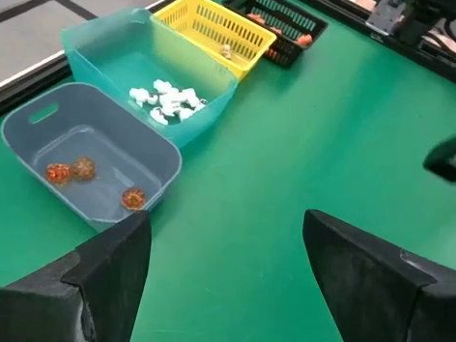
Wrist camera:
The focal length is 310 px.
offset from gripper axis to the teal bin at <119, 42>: 12.1 cm to the left, 7.5 cm up
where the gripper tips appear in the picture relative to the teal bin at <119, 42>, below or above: below
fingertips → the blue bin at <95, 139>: 28.4 cm
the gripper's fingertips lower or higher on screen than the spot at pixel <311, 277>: higher
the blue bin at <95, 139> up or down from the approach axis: down
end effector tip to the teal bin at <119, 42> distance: 39.4 cm
